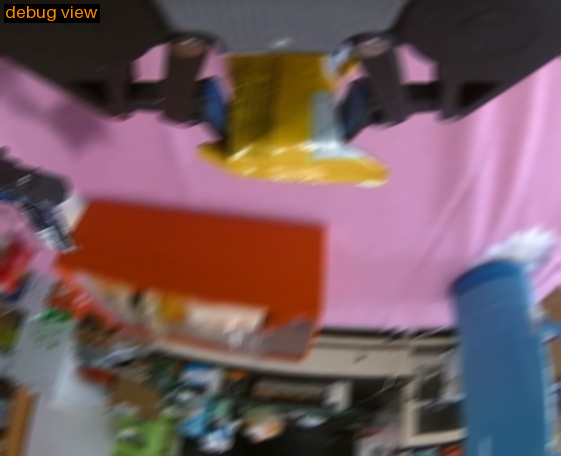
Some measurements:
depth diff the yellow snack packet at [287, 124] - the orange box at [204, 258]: -161 mm.
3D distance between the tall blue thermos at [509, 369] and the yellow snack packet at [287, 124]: 360 mm.
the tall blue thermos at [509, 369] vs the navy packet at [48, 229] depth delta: 65 mm.
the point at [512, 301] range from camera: 293 mm.
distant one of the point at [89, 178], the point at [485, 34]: The point at [89, 178].
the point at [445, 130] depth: 207 mm.
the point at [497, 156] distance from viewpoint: 215 mm.
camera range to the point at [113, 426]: 1604 mm.
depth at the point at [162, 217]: 309 mm.
